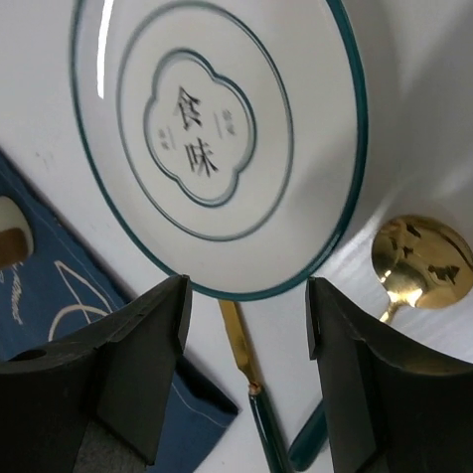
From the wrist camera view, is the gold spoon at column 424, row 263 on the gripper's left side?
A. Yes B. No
B.
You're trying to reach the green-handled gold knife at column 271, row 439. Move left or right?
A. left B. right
B.
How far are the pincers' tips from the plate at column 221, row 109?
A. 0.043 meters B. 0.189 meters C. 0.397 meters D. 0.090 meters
D.
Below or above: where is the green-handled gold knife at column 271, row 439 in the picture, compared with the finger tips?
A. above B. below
B.
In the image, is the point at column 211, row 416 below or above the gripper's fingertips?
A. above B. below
B.
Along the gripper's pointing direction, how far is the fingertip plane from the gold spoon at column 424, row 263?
0.006 meters.
